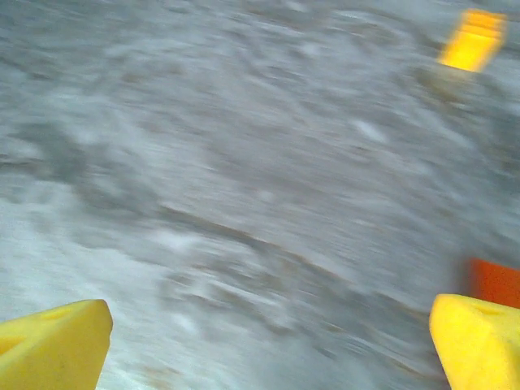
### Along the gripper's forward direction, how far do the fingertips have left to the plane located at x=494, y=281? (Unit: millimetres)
I'd say 121 millimetres.

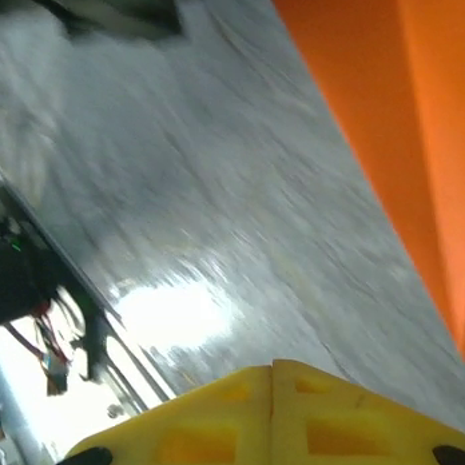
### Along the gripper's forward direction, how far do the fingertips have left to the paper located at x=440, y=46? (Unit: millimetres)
I'd say 44 millimetres.

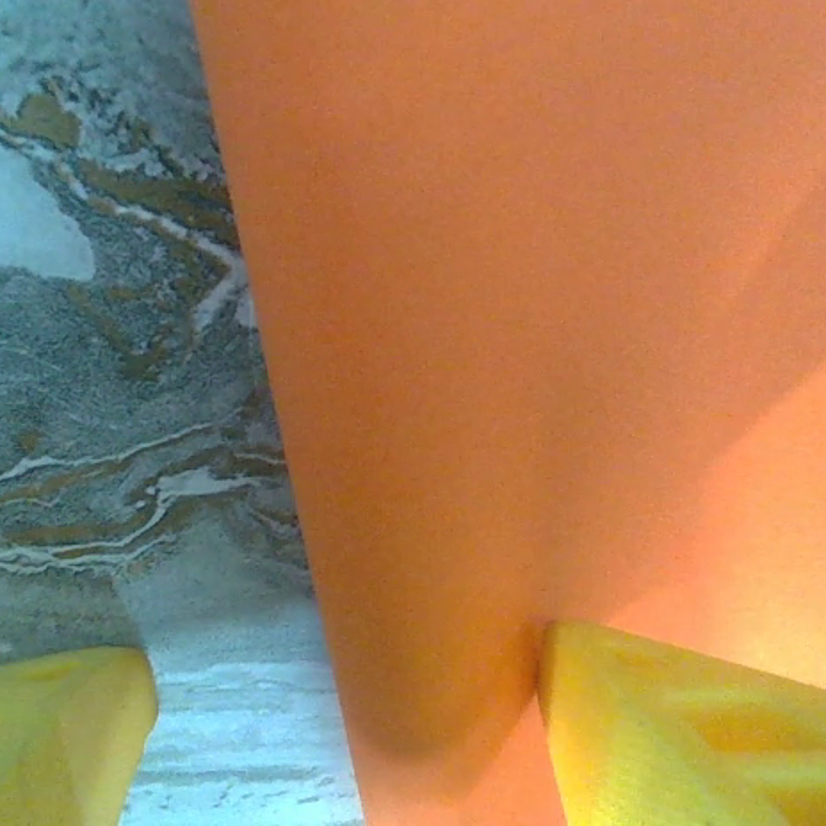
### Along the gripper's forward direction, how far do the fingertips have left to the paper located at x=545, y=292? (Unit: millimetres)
I'd say 8 millimetres.

